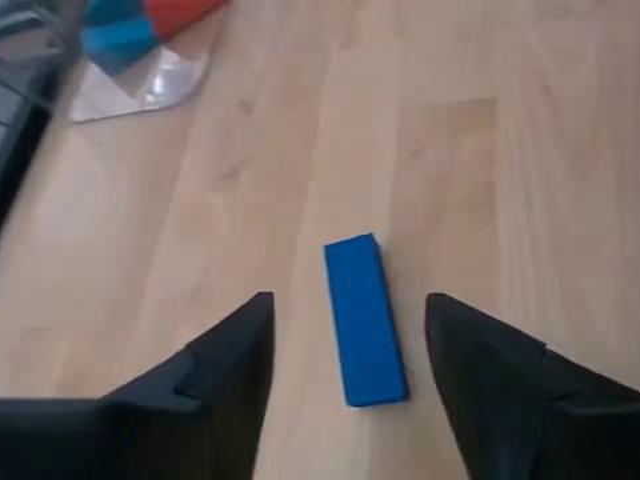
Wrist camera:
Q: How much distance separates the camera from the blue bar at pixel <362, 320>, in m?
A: Looks like 0.182 m.
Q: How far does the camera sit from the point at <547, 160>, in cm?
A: That's 19.6 cm.
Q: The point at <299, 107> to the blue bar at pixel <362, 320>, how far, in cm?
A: Best guess: 14.5 cm.
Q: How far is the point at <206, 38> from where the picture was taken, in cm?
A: Depth: 32.5 cm.
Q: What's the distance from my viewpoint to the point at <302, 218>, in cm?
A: 23.1 cm.
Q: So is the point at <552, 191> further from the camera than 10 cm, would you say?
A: yes
